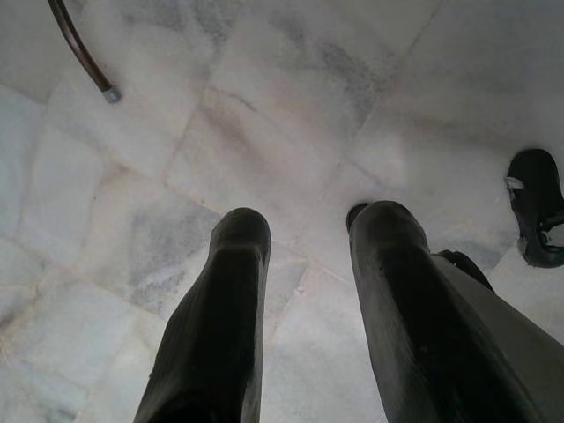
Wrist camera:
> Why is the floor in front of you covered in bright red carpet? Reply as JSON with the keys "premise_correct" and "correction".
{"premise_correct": false, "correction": "The floor is not carpeted; it is pale stone tile with grey veining."}
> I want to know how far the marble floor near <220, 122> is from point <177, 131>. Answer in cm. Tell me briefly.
Close to 8 centimetres.
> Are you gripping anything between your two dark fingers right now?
No, the two fingers are apart and there is nothing held between them.
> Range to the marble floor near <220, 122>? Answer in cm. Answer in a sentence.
Its depth is about 59 centimetres.
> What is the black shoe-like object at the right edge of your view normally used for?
It looks like a shoe or sandal, which is normally worn to protect the foot.
